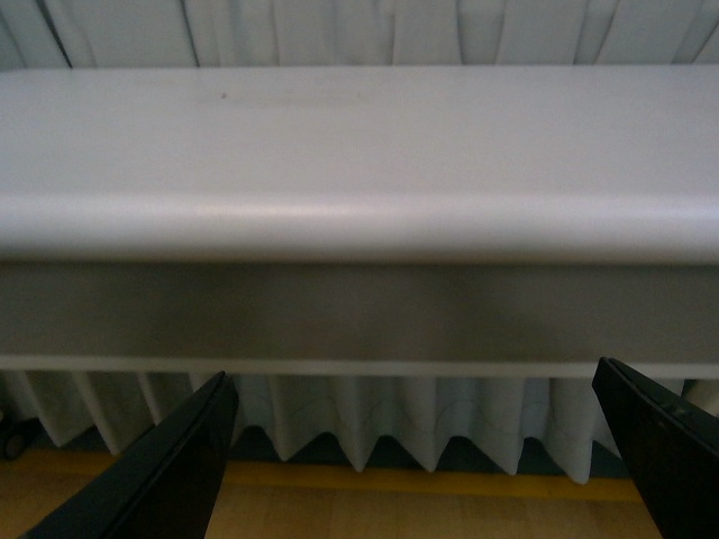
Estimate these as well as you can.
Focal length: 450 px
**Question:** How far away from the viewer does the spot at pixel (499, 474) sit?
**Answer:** Around 82.6 cm.

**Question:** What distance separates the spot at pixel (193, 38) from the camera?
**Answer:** Around 49.6 cm.

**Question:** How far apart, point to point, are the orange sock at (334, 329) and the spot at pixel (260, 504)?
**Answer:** No orange sock visible.

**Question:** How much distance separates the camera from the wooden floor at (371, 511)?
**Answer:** Around 78.0 cm.

